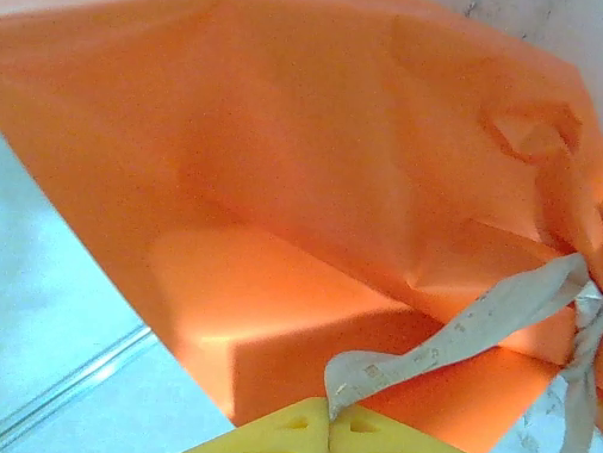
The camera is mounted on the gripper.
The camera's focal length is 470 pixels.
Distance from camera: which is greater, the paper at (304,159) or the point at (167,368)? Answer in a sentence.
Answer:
The point at (167,368) lies farther out.
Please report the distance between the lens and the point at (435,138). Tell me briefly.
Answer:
129mm or so.
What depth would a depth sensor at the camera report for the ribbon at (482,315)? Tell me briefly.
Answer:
119mm, roughly.
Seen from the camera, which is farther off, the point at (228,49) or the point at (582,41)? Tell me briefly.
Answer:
the point at (582,41)
